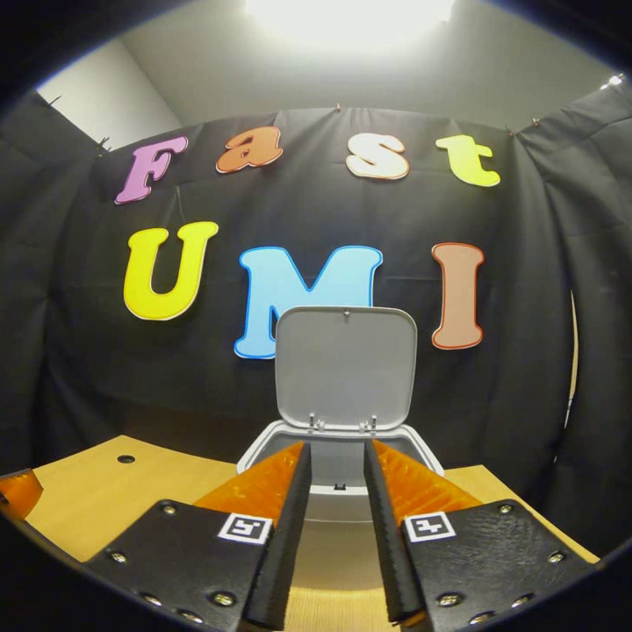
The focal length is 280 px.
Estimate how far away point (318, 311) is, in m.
0.366
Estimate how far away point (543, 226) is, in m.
0.615
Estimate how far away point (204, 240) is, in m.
0.648
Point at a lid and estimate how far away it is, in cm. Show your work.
Pixel: (344, 345)
Opposite edges: (274, 367), (414, 370)
Apparent span = √((414 − 274)² + (370 − 367)²) = 140 px
Actual span ≈ 19.4 cm
Depth = focal length × actual span / apparent span = 280 × 19.4 / 140 = 38.8 cm
